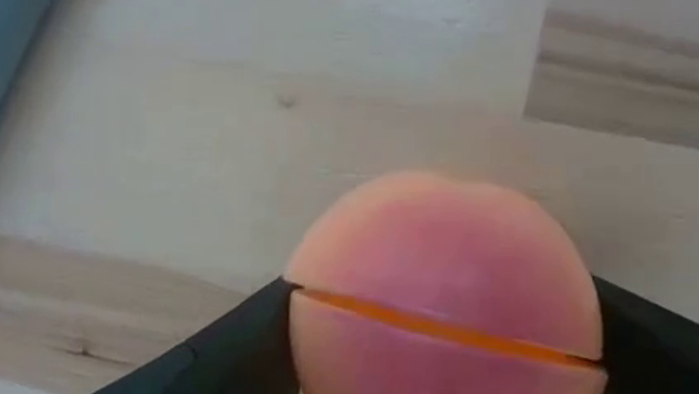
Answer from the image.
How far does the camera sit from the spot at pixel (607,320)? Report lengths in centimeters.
8.3 cm

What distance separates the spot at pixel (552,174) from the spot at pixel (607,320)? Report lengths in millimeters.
36 mm

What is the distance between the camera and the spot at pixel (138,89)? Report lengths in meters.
0.128 m

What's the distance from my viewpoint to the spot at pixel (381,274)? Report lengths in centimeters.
8.0 cm

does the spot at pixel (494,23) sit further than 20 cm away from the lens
no

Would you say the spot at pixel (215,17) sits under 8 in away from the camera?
yes

